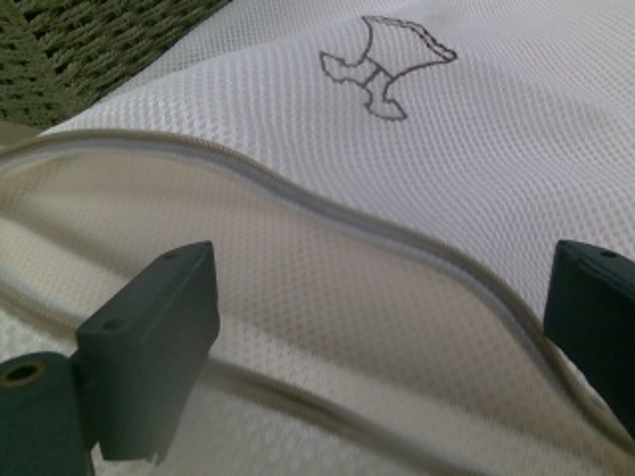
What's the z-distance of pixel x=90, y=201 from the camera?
18 cm

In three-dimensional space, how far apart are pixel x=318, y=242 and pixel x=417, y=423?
7 cm

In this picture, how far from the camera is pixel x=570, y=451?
10 cm

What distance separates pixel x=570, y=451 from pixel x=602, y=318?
5 cm

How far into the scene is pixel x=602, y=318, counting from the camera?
8 cm

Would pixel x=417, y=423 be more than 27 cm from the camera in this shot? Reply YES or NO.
NO

